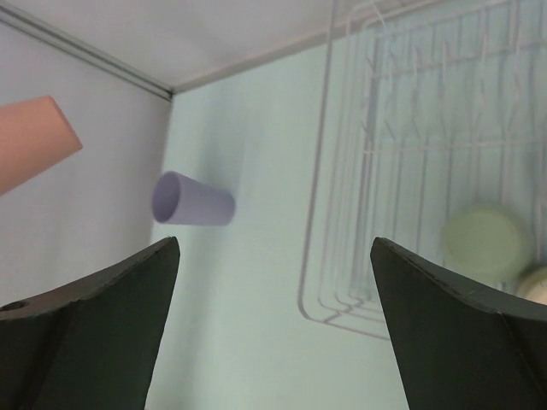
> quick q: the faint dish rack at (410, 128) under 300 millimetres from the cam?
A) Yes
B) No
B
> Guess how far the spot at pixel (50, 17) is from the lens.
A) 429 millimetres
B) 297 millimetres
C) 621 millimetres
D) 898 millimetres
C
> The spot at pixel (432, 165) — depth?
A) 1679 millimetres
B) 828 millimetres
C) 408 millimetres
C
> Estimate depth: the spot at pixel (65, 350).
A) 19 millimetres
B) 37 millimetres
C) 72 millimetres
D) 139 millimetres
C
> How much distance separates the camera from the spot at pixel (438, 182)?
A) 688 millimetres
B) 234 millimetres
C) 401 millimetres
C
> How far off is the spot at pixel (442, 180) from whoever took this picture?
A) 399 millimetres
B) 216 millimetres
A
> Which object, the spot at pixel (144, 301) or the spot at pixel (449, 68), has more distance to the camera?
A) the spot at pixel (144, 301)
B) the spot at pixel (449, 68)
B
